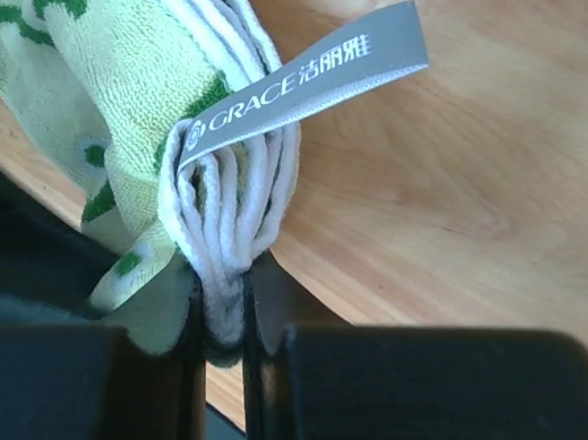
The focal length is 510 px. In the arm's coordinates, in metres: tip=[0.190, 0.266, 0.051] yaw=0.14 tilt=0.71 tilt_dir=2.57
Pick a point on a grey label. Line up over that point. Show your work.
Grey label: at (375, 50)
Spot straight below the gripper: (288, 189)
Error right in the picture ≈ 0.043 m
Error up in the picture ≈ 0.062 m
Picture right, in the arm's axes = (cos(yaw), sin(yaw)) = (cos(0.14), sin(0.14)) = (0.990, 0.140)
Picture up, in the arm's axes = (-sin(yaw), cos(yaw)) = (-0.140, 0.990)
Move = error right × picture right + error up × picture up = 0.043 × (0.990, 0.140) + 0.062 × (-0.140, 0.990) = (0.034, 0.067) m
Goal = tip + move = (0.190, 0.266) + (0.034, 0.067) = (0.224, 0.333) m
Length of the move = √(0.034² + 0.067²) = 0.075 m
Already lined up (within 0.02 m)? 0.075 ≥ 0.02, so no
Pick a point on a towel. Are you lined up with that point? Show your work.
Towel: at (94, 11)
Spot straight below the gripper: (288, 189)
Error right in the picture ≈ -0.048 m
Error up in the picture ≈ 0.061 m
Picture right, in the arm's axes = (cos(yaw), sin(yaw)) = (cos(0.14), sin(0.14)) = (0.990, 0.140)
Picture up, in the arm's axes = (-sin(yaw), cos(yaw)) = (-0.140, 0.990)
Move = error right × picture right + error up × picture up = -0.048 × (0.990, 0.140) + 0.061 × (-0.140, 0.990) = (-0.056, 0.054) m
Goal = tip + move = (0.190, 0.266) + (-0.056, 0.054) = (0.134, 0.320) m
Length of the move = √((-0.056)² + 0.054²) = 0.078 m
Lined up (within 0.02 m)? 0.078 ≥ 0.02, so no
